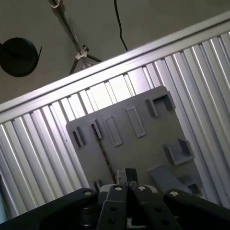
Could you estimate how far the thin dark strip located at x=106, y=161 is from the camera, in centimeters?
Approx. 36.1 cm

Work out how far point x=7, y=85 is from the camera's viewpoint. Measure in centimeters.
Approx. 114.4 cm

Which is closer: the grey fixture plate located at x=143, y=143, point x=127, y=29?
The grey fixture plate located at x=143, y=143

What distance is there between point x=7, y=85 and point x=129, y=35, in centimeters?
Approx. 81.1 cm

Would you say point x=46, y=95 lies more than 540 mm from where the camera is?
No

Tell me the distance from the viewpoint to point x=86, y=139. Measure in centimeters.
Approx. 35.9 cm

